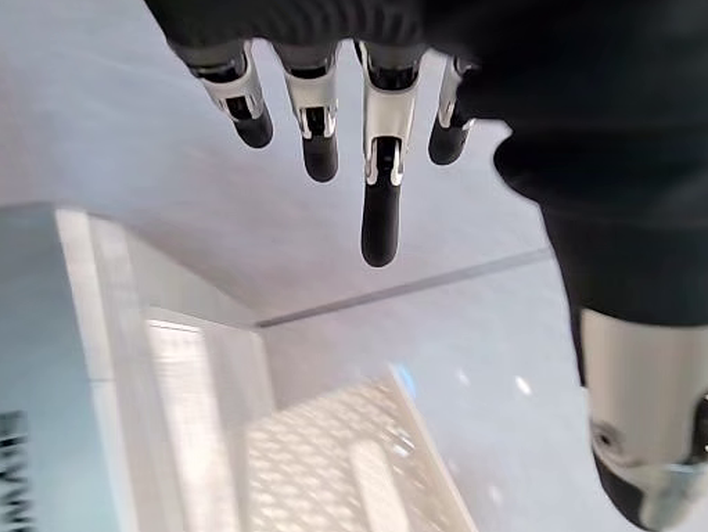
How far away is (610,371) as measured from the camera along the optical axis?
8.4 cm

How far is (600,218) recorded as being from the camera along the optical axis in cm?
6.5

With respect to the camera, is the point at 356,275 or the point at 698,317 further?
the point at 356,275

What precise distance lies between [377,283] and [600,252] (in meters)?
0.634

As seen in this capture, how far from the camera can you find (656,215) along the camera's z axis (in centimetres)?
5.8

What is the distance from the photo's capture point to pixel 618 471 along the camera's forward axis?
0.096 m

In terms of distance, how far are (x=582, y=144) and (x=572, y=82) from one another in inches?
0.57

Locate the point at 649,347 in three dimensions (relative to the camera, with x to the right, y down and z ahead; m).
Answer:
(0.053, 0.014, 0.075)

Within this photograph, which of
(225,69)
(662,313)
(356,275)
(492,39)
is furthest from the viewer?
(356,275)

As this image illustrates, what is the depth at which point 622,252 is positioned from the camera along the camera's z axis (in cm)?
6.9

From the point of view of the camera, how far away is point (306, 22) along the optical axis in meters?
0.062

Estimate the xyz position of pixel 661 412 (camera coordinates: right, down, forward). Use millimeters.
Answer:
(60, 28, 82)

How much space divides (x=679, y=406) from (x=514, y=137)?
0.059m

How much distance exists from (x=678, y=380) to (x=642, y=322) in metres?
0.013

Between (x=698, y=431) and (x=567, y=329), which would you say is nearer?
(x=698, y=431)

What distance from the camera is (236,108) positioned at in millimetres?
148

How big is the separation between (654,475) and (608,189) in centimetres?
7.1

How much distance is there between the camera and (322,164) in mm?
185

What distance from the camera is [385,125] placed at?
0.440ft

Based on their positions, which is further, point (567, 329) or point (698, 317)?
point (567, 329)

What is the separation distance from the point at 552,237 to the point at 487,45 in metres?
0.044

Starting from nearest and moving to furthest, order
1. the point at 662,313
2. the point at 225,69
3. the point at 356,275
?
the point at 662,313 → the point at 225,69 → the point at 356,275

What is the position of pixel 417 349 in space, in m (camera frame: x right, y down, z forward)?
(0.103, 0.136, 0.694)
